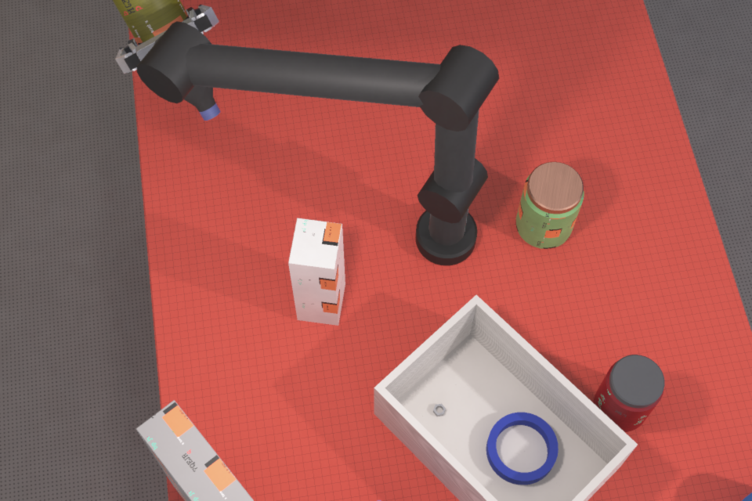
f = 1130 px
Input: Find the depth of the box @ <317, 271>. (Unit: centimeters) Round it. Just the number.
Output: 153
Input: what depth is the jar @ <549, 205> at
(Unit: centimeters) Round it. Just the number.
Output: 165
Input: In three-dimensional space, how far apart are the point at <575, 125> and the jar @ <549, 205>? (Unit: centimeters) Round it. Just the number.
Output: 26
Input: What's the z-distance of the point at <443, 421> from the camera? (Unit: centimeters) Round it. Just the number.
Output: 164
Input: Need depth of the point at <246, 296> from the camera. (Unit: centimeters) Round it. Just the number.
Output: 173
